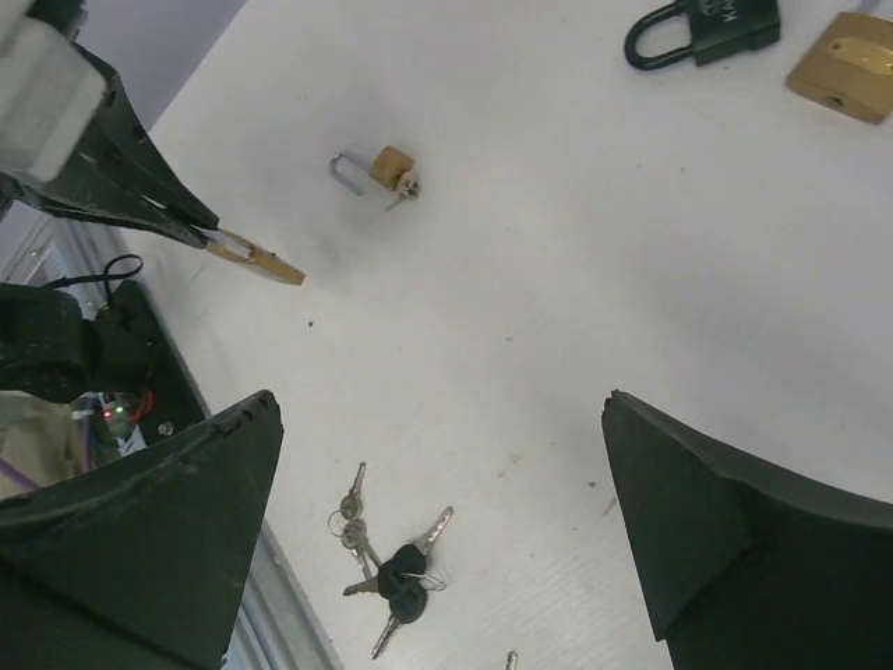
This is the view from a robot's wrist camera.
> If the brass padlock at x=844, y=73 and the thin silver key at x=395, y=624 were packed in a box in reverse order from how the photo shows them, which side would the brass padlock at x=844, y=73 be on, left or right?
left
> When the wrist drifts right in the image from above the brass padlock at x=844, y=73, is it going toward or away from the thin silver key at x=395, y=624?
away from
